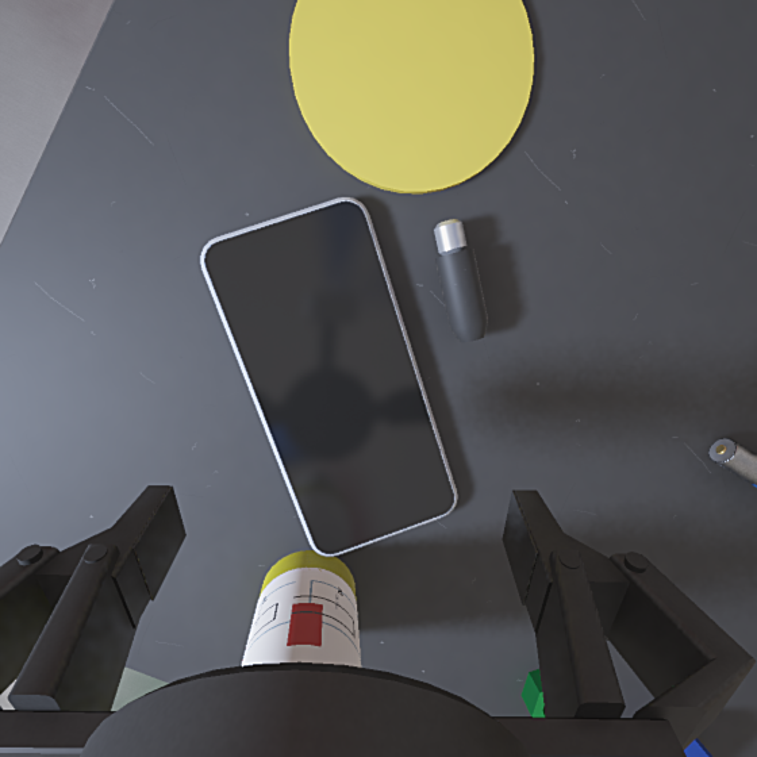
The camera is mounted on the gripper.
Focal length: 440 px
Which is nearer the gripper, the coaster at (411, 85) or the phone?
phone
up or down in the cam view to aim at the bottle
down
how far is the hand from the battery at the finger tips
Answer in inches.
8.2
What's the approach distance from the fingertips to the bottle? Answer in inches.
0.6
